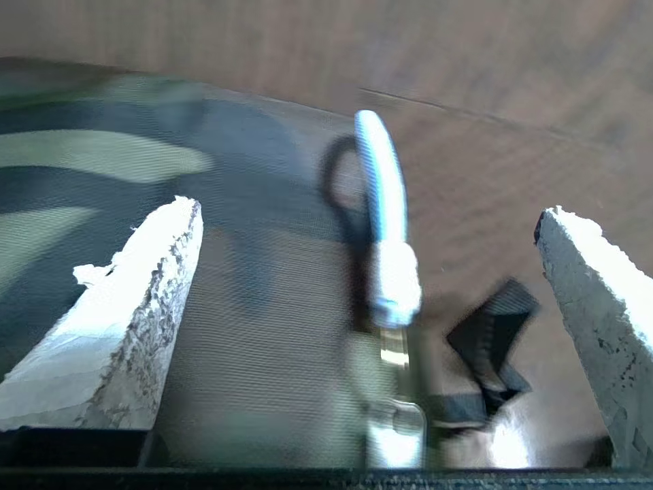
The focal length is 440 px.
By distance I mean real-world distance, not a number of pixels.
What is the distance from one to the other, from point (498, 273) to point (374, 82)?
15.6 centimetres

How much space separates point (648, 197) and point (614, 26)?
10.3 centimetres

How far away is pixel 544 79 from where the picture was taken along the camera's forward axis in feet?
0.63

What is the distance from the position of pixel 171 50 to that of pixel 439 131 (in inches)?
5.05

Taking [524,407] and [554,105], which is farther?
[524,407]

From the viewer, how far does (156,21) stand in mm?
184

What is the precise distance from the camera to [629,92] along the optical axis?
19.2 centimetres

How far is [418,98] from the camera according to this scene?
0.665 ft

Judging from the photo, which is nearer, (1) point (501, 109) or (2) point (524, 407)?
(1) point (501, 109)

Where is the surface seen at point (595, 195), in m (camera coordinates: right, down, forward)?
(0.146, -0.027, 0.234)

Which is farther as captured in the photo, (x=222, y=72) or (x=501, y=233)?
(x=501, y=233)

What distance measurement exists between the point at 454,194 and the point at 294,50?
11.4 cm

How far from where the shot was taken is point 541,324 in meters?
0.32

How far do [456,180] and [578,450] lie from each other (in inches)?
17.25

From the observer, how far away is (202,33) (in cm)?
18.7

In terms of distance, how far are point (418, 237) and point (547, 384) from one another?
0.755 feet

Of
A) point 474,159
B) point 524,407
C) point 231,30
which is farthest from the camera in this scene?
point 524,407

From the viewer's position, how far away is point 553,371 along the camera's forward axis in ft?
1.22

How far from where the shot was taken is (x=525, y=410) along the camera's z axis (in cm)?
43.1

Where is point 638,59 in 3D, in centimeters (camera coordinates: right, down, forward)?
(13.2, -7.8, 18.1)

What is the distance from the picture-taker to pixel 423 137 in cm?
21.7

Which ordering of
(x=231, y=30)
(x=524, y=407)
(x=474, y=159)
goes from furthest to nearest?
(x=524, y=407) > (x=474, y=159) > (x=231, y=30)

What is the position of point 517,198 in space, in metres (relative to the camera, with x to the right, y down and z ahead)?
(0.106, -0.026, 0.240)
